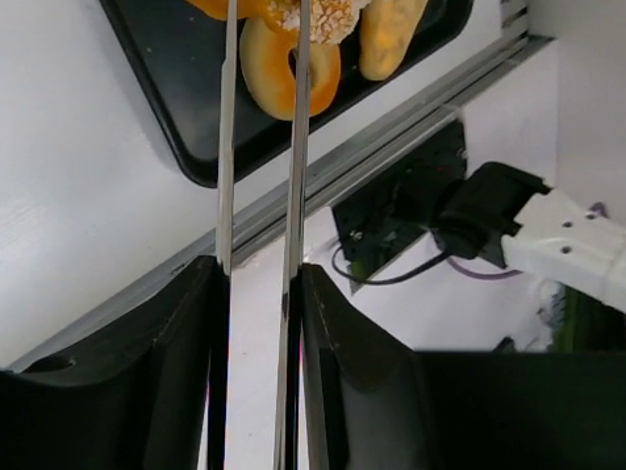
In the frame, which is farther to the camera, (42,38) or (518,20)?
(518,20)

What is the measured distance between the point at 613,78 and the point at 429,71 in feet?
0.849

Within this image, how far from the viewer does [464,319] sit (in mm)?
776

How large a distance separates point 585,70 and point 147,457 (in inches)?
28.61

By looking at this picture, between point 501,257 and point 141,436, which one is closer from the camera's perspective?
point 141,436

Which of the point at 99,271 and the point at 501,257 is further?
the point at 501,257

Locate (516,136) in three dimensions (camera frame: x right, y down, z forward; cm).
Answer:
(26.1, -12.8, 67.7)

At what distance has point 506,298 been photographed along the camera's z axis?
83.8cm

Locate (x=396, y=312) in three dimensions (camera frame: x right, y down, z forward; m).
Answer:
(0.103, 0.096, 0.655)

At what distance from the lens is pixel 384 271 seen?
1.985 ft

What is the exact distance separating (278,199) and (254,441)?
28.0 cm

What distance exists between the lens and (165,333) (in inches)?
3.47

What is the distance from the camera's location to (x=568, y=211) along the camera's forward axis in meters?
0.431

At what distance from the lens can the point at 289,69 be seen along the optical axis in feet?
1.285

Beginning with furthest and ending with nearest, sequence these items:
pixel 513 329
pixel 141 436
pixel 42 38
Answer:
1. pixel 513 329
2. pixel 42 38
3. pixel 141 436

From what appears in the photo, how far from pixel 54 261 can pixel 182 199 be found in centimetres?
10.5

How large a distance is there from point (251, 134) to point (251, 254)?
11.0 cm

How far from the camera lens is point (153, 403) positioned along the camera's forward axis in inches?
2.76

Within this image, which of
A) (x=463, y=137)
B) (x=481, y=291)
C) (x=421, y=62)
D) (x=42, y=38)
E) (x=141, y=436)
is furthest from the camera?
(x=481, y=291)

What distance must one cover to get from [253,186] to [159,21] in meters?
0.157

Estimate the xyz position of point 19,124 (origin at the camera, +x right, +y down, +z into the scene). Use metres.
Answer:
(-0.186, -0.070, 0.311)

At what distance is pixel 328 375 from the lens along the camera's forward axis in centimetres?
6.8

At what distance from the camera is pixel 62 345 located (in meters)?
0.388
